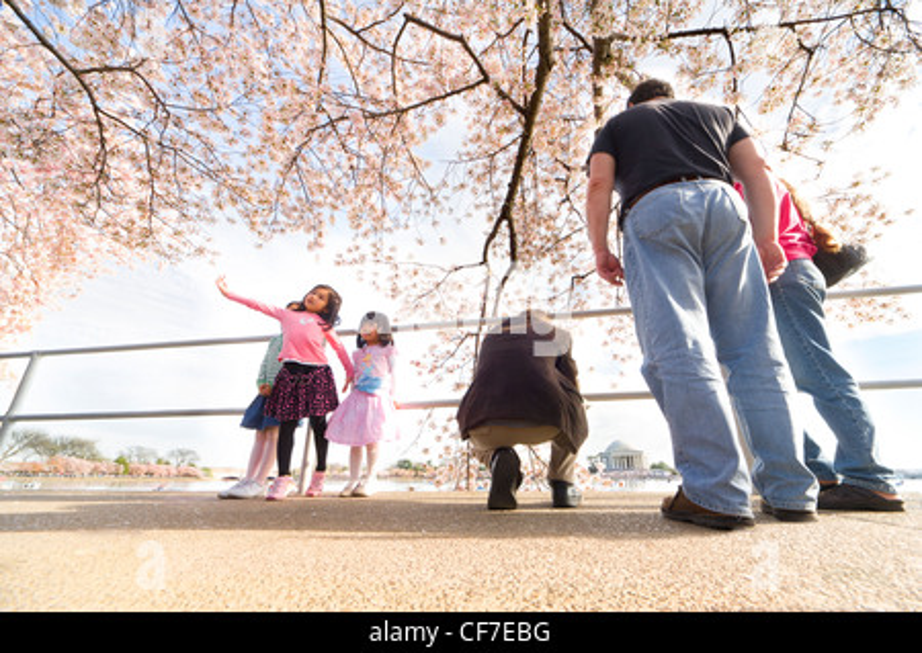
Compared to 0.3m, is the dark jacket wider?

yes

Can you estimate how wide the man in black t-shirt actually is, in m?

0.52m

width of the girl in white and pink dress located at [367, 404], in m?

0.34m

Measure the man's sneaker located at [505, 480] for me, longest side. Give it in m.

0.25m

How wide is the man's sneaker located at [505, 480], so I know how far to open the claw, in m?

0.13m

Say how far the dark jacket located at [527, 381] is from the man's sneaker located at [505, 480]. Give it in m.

0.41m

